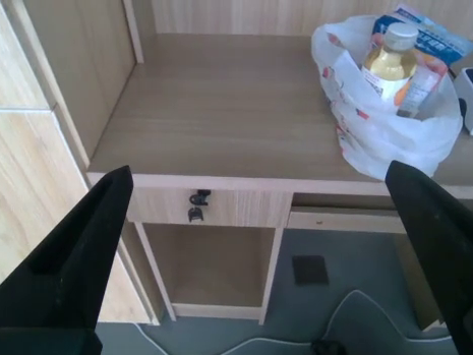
To sit at the horizontal centre of the frame, the bottle should move left.
Carrying the bag seen at (381, 137) to the small drawer seen at (257, 209) means a horizontal move to the left in the frame.
The answer for where the bottle is vertically in the image relative to the bag seen at (381, 137) is up.
The way the small drawer seen at (257, 209) must go, vertically in the frame, to land at the bag seen at (381, 137) is up.
